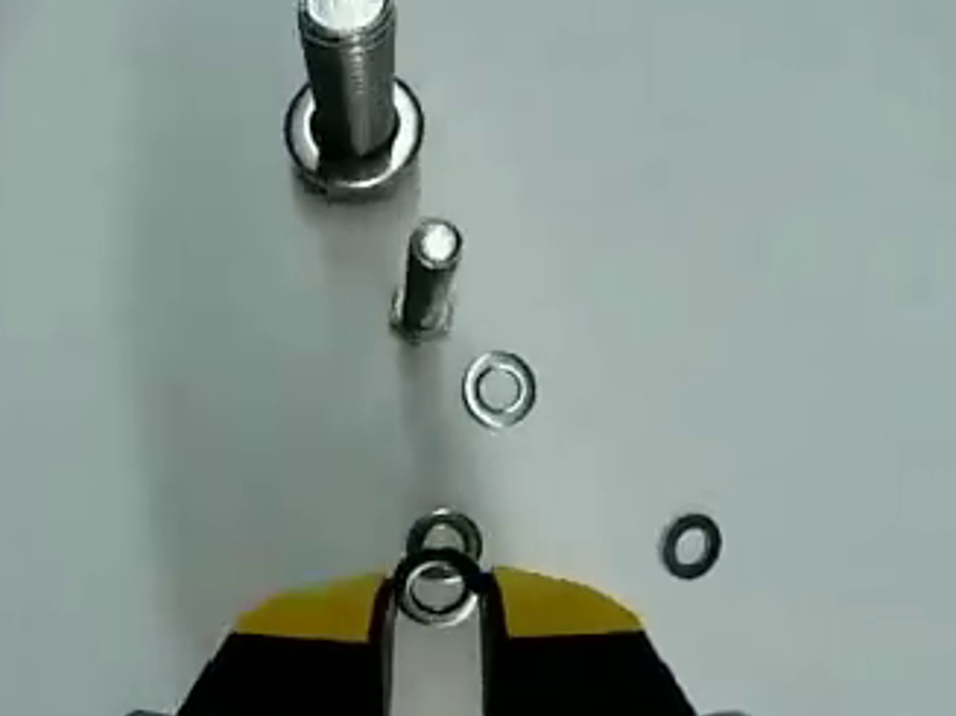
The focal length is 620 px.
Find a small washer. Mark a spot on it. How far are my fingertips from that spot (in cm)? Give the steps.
Where the fingertips would meet: at (461, 552), depth ≈ 12.8 cm
Small washer: at (495, 366), depth ≈ 16.2 cm
Forward = object depth − fingertip depth = 16.2 − 12.8 = 3.4 cm
Right of the fingertips ≈ 1.1 cm
Down from the fingertips ≈ -3.8 cm
Straight-line distance = √(forward² + right² + down²) = √(3.4² + 1.1² + (-3.8)²) = 5.2 cm
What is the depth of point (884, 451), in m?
0.161
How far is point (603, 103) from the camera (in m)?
0.181
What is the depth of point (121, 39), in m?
0.181
